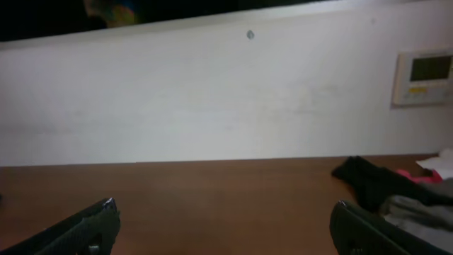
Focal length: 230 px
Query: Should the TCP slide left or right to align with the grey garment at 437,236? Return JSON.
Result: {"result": "right"}
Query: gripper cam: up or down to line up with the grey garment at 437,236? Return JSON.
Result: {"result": "down"}
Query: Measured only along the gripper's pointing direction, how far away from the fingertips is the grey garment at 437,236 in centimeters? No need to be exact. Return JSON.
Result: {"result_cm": 14}
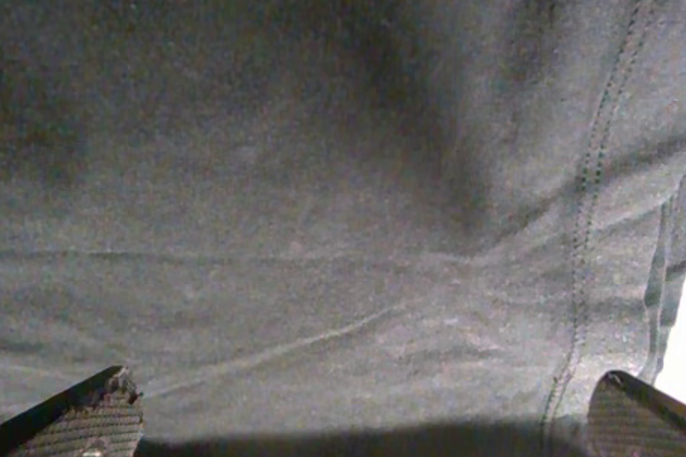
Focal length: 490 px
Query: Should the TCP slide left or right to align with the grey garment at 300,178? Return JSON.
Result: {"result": "left"}
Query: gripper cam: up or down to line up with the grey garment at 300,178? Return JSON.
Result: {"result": "up"}
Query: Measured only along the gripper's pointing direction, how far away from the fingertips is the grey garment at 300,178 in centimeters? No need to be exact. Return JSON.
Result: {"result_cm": 4}
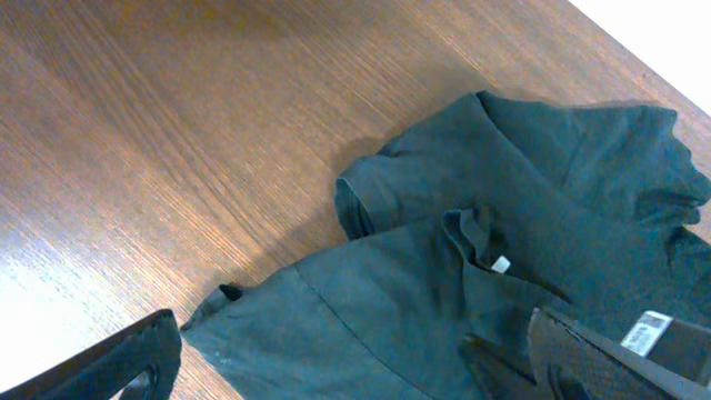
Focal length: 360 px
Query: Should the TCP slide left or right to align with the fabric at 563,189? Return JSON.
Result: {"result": "right"}
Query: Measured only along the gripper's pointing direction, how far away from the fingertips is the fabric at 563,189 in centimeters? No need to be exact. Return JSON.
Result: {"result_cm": 24}
